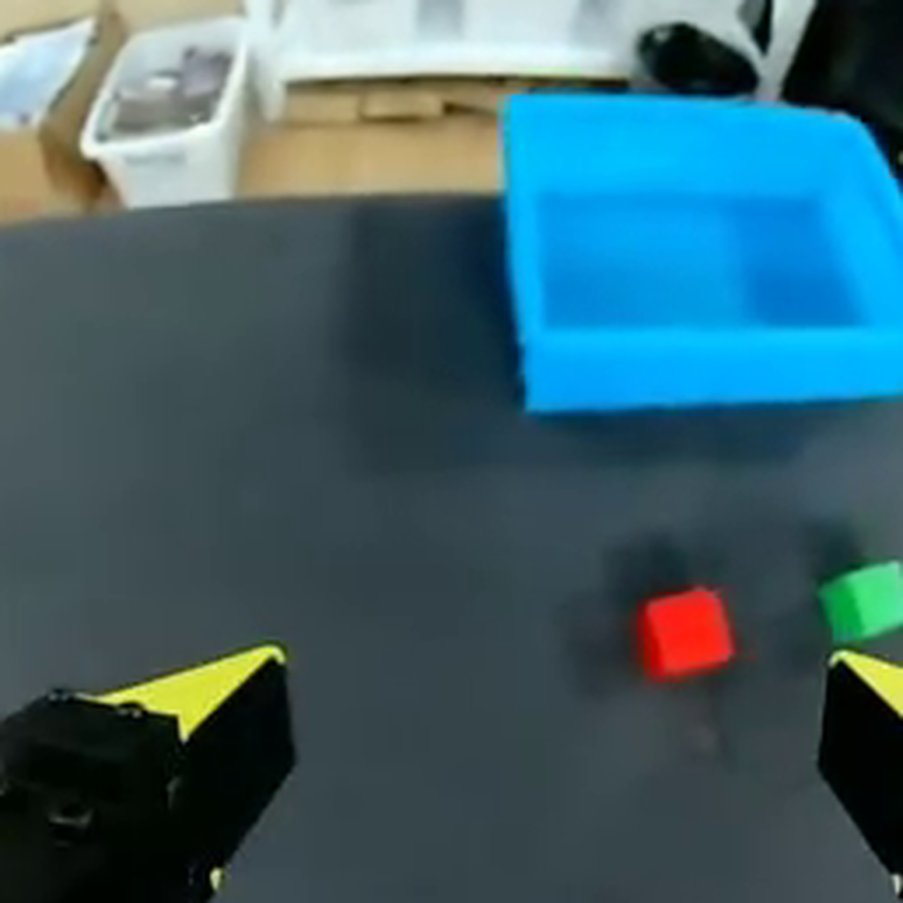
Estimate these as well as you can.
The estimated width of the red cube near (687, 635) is 3.8 centimeters.
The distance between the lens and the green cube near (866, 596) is 31.0 centimeters.
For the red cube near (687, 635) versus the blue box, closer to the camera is the red cube.
